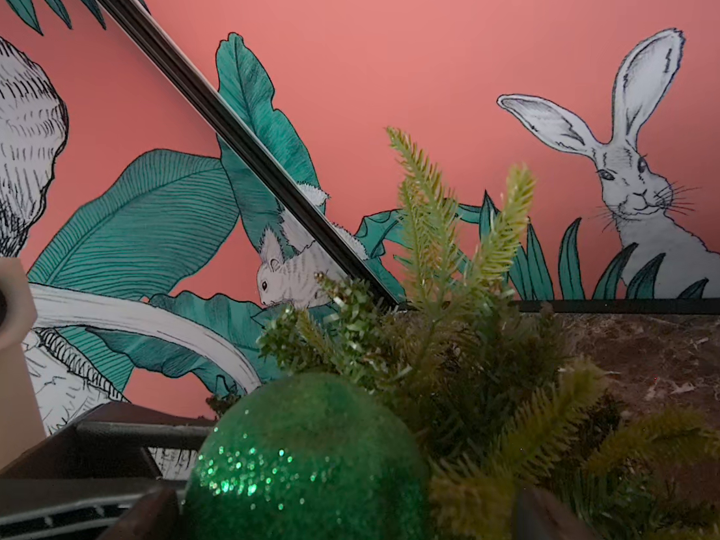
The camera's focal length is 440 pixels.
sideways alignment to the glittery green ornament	0.7 centimetres to the left
